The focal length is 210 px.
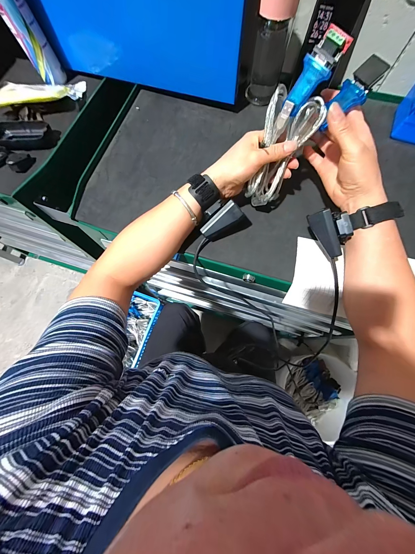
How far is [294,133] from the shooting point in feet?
0.974

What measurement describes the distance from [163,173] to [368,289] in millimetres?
389

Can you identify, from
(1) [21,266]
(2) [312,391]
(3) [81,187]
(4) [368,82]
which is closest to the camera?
(4) [368,82]

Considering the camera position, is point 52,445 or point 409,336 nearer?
point 52,445

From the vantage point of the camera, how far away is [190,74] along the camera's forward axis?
56.8 centimetres

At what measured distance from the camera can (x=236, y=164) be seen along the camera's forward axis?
29.7cm

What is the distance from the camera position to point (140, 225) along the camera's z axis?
0.304m

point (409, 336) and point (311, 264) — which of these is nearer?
point (409, 336)

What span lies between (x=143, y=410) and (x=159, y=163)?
405 mm

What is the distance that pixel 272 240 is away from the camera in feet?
1.202

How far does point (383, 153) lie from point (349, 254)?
0.272m

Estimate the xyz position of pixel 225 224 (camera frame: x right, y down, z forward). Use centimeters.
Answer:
(2.8, -8.2, 33.0)

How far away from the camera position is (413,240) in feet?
1.213

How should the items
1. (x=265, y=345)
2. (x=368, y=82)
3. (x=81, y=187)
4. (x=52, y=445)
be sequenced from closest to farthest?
(x=52, y=445) → (x=368, y=82) → (x=81, y=187) → (x=265, y=345)

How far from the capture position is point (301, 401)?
842 millimetres

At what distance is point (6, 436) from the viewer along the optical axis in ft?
0.512

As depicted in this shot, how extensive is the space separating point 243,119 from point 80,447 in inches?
22.73

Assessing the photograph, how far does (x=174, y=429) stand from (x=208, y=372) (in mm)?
112

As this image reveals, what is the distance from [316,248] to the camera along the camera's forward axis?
35.5 cm

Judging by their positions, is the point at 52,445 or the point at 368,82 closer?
the point at 52,445

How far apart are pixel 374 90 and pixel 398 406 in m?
0.614

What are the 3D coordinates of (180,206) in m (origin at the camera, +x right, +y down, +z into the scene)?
(-0.040, -0.103, 0.312)

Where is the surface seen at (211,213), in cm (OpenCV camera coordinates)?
(0.6, -9.7, 32.7)
